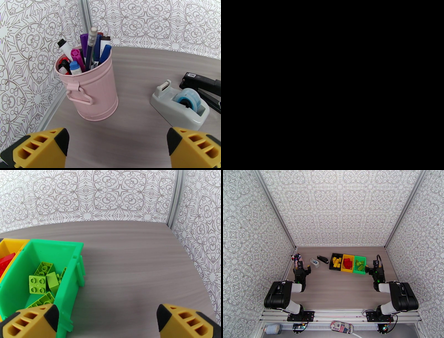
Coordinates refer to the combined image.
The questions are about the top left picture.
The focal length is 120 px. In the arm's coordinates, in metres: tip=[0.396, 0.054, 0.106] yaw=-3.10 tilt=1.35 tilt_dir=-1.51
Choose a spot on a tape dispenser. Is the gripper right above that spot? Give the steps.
Tape dispenser: pixel (179, 105)
Going straight down, the gripper lands at: (120, 159)
Error right in the image ≈ 0.102 m
Error up in the image ≈ 0.064 m
Image right, in the arm's axes = (cos(yaw), sin(yaw)) = (cos(-3.10), sin(-3.10)) = (-0.999, -0.042)
Image up, in the arm's axes = (-sin(yaw), cos(yaw)) = (0.042, -0.999)
Move = error right × image right + error up × image up = 0.102 × (-0.999, -0.042) + 0.064 × (0.042, -0.999) = (-0.099, -0.068) m
Target = tip + move = (0.396, 0.054) + (-0.099, -0.068) = (0.297, -0.014) m
Distance to move = √((-0.099)² + (-0.068)²) = 0.120 m
Lined up (within 0.02 m)? 0.120 ≥ 0.02, so no
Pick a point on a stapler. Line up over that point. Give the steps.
Stapler: pixel (203, 83)
Going straight down, the gripper lands at: (120, 159)
Error right in the image ≈ 0.190 m
Error up in the image ≈ 0.107 m
Image right, in the arm's axes = (cos(yaw), sin(yaw)) = (cos(-3.10), sin(-3.10)) = (-0.999, -0.042)
Image up, in the arm's axes = (-sin(yaw), cos(yaw)) = (0.042, -0.999)
Move = error right × image right + error up × image up = 0.190 × (-0.999, -0.042) + 0.107 × (0.042, -0.999) = (-0.185, -0.115) m
Target = tip + move = (0.396, 0.054) + (-0.185, -0.115) = (0.211, -0.061) m
Distance to move = √((-0.185)² + (-0.115)²) = 0.218 m
Lined up to begin with (within 0.02 m)? 0.218 ≥ 0.02, so no
